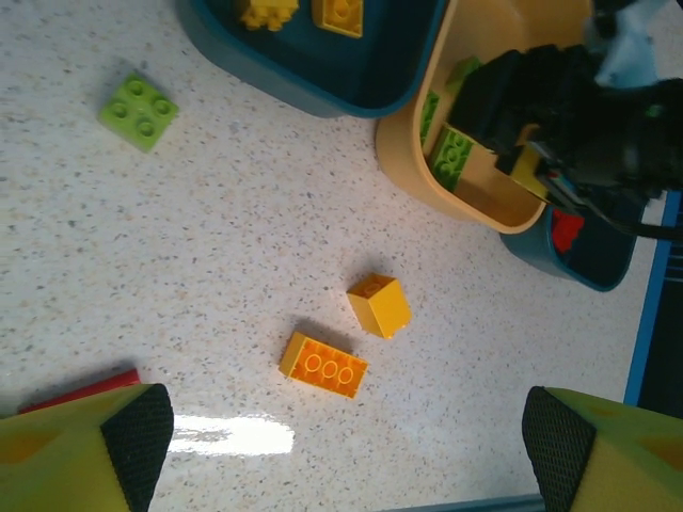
* **more distant of the green square at x=139, y=112 / the yellow brick at x=378, y=299:** yellow brick
* **the yellow brick at x=378, y=299 breadth (millimetres):** 41
